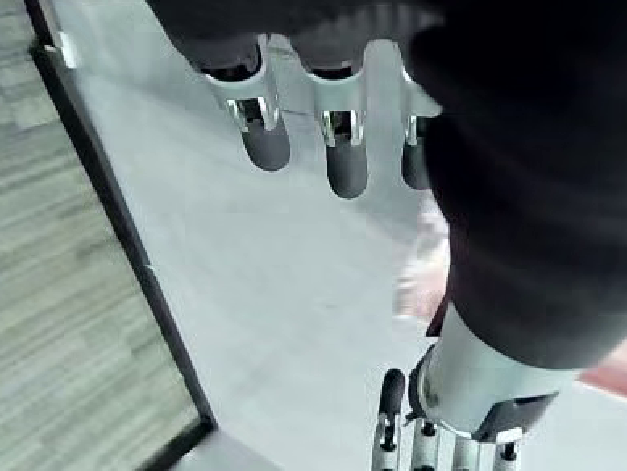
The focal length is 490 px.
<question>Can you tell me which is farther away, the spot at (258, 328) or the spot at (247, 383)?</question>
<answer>The spot at (247, 383) is further away.</answer>
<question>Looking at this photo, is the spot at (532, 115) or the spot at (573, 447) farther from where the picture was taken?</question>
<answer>The spot at (573, 447) is further away.</answer>
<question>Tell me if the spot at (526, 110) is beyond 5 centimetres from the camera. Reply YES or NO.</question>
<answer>YES.</answer>
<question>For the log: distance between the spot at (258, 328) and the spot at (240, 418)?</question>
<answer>It comes to 36.2 centimetres.</answer>
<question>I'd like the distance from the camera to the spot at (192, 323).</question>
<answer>Its depth is about 102.3 centimetres.</answer>
